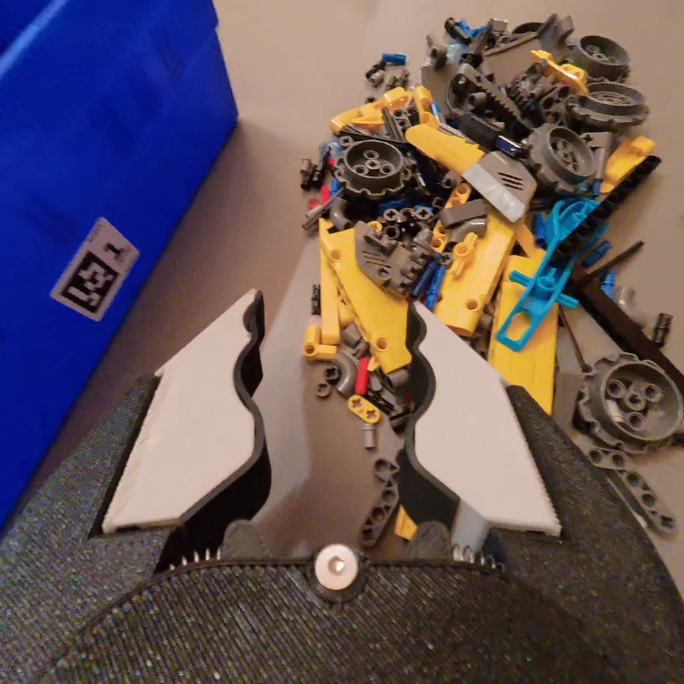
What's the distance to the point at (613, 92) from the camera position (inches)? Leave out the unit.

8

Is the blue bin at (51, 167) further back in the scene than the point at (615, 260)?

no

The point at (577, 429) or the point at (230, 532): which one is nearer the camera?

point at (230, 532)

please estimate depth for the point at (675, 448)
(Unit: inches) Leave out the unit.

6

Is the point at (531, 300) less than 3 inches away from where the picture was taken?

no

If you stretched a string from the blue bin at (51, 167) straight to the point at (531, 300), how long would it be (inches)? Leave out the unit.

7

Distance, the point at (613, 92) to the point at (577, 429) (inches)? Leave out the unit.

7

